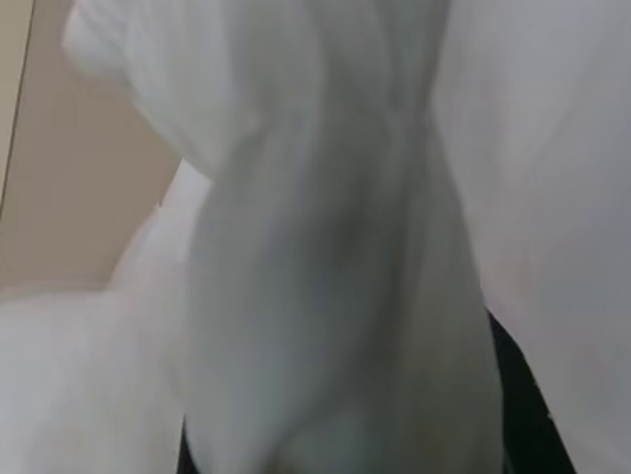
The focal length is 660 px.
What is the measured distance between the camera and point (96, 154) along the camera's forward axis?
0.887 ft

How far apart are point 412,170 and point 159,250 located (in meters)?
0.126

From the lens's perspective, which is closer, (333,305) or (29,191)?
(333,305)

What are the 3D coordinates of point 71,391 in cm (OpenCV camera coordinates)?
(-6.8, 4.3, 18.1)

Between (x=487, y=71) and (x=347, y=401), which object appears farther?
(x=487, y=71)

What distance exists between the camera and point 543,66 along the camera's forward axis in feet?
0.730

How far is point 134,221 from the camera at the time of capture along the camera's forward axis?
0.255 meters

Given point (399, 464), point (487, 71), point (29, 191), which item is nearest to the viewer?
point (399, 464)

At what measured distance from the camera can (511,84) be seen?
225mm

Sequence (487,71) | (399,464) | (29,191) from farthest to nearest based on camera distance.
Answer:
1. (29,191)
2. (487,71)
3. (399,464)

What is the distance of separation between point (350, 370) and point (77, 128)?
23.8 cm

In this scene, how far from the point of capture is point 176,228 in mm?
195

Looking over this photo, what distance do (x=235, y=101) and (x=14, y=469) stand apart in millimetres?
143

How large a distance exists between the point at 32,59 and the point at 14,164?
0.167 ft

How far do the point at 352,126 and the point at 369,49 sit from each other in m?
0.010

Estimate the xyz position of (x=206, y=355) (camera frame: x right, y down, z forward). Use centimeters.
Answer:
(-1.2, 1.3, 7.5)

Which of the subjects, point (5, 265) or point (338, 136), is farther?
point (5, 265)

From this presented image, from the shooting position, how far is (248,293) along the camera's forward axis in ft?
0.244

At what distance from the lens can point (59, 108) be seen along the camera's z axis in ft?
0.924

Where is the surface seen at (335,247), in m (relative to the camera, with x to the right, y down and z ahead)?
(0.002, 0.001, 0.075)

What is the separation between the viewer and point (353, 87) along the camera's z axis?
0.080 m

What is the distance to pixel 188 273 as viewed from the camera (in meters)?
0.079

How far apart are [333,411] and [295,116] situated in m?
0.034
